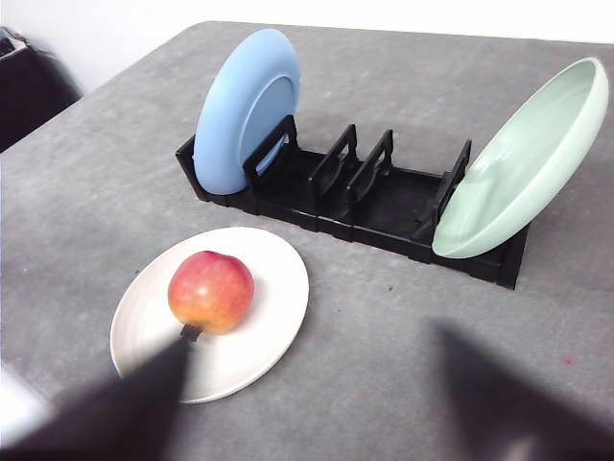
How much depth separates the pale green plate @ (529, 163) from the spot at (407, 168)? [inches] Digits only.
5
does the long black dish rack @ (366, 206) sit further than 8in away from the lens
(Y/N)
Y.
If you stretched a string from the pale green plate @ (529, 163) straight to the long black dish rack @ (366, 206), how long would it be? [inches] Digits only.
7
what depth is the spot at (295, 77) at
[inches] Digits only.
20
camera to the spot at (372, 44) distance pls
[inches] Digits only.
31
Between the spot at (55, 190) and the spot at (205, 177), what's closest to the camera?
spot at (205, 177)
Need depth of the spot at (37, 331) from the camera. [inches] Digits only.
19
